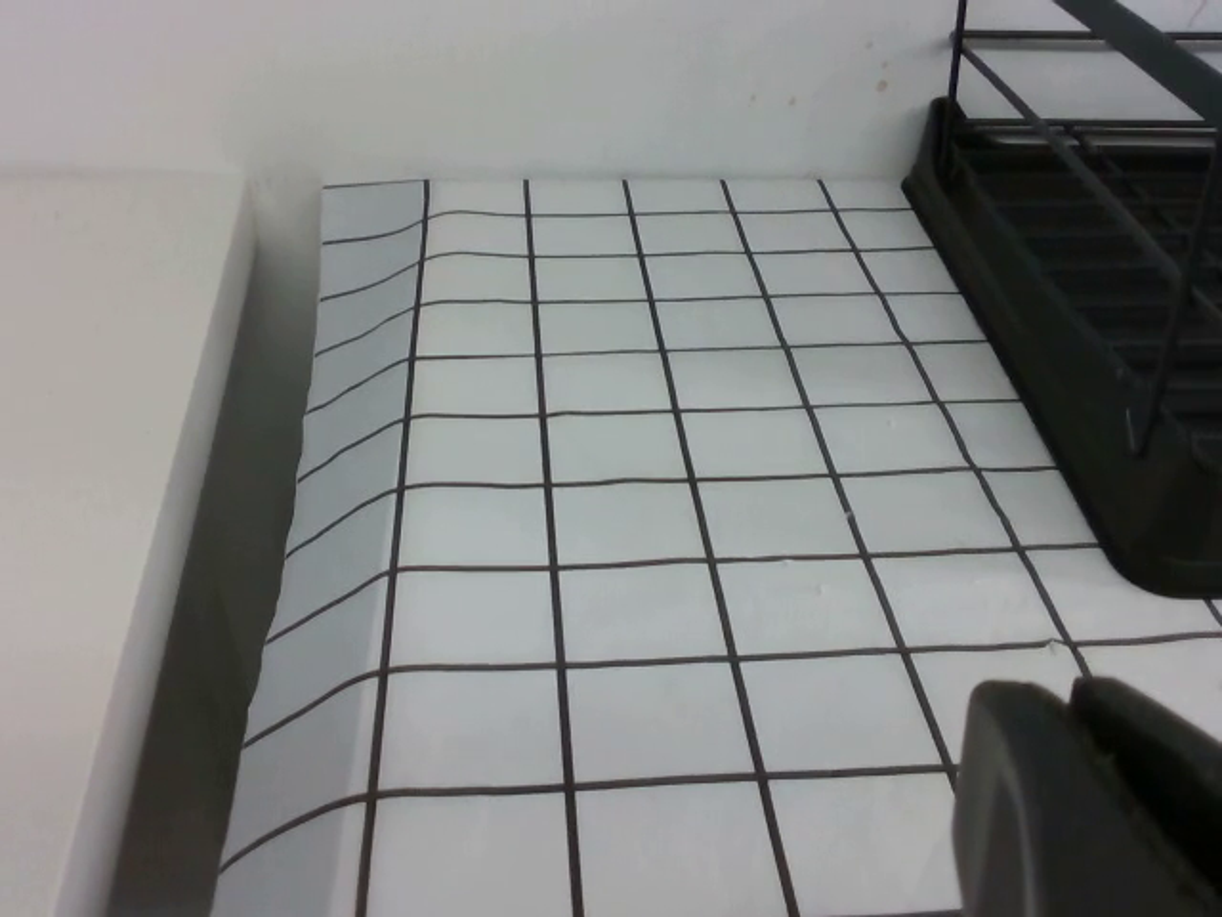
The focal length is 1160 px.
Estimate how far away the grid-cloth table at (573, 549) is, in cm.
33.3
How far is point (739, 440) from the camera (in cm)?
36.7
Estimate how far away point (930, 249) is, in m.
0.462
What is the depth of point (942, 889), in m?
0.254
